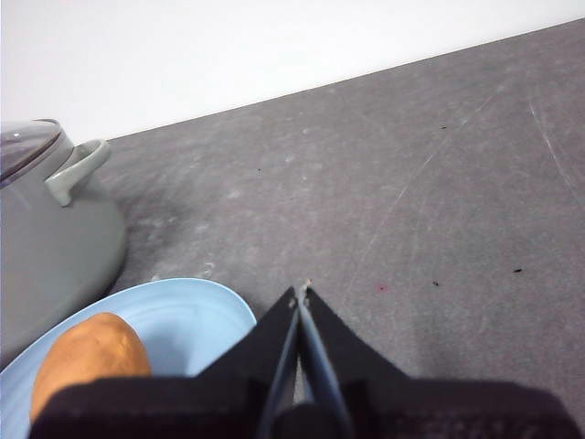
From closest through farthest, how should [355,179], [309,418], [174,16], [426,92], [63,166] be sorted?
1. [309,418]
2. [63,166]
3. [355,179]
4. [426,92]
5. [174,16]

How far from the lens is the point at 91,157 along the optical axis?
1.065 ft

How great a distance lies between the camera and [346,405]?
0.071 m

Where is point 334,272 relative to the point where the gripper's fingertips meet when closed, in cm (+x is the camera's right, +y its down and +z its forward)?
(2.7, 1.6, 18.7)

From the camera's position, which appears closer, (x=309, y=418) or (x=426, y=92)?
(x=309, y=418)

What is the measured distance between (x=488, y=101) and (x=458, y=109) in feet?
0.115

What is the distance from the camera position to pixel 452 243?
30.9 cm

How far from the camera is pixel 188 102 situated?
30.11 inches

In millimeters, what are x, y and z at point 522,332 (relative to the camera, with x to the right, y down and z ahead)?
(126, 65, 235)

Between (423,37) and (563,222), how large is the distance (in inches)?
19.02

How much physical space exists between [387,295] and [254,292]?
0.106 metres

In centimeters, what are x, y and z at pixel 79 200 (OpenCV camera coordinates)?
(-17.9, -1.4, 33.7)

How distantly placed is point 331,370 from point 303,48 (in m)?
0.692

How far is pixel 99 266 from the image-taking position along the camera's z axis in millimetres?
348

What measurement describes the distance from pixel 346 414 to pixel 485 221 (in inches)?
11.14

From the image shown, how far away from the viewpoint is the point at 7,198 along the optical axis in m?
0.287

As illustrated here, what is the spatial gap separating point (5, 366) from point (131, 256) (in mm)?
148

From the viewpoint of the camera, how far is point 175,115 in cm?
78.1

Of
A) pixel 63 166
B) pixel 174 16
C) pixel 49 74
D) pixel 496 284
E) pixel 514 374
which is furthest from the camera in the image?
pixel 49 74

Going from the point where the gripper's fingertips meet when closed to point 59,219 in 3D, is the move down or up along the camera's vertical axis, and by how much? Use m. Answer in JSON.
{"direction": "up", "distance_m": 0.025}

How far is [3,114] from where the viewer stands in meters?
0.795

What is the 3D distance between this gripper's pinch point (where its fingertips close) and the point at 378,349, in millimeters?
138

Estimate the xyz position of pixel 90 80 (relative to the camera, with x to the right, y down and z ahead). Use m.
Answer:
(-0.377, -0.248, 0.748)

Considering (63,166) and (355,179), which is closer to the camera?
(63,166)

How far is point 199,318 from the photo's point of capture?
0.310 m

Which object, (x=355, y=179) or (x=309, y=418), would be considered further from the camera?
(x=355, y=179)

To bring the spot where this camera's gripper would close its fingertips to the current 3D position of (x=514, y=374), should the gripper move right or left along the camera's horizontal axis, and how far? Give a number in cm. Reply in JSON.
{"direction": "right", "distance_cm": 11.2}
